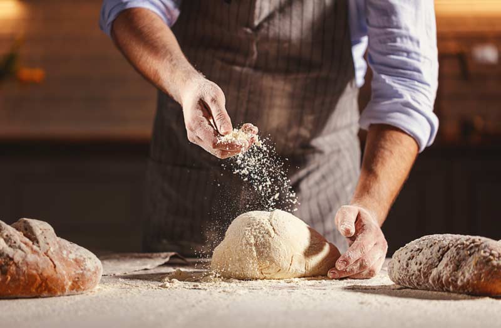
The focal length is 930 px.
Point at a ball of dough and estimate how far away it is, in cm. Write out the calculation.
Location: (272, 248)
Edges: (216, 247), (339, 252)
Size in the image = sqrt((339 - 216)^2 + (252 - 247)^2) = 123 px
True size ≈ 19.5 cm
Depth = focal length * true size / size in the image = 930 * 19.5 / 123 = 147.4 cm
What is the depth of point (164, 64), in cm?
160.7
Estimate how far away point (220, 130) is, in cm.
140.9
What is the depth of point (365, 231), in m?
1.469
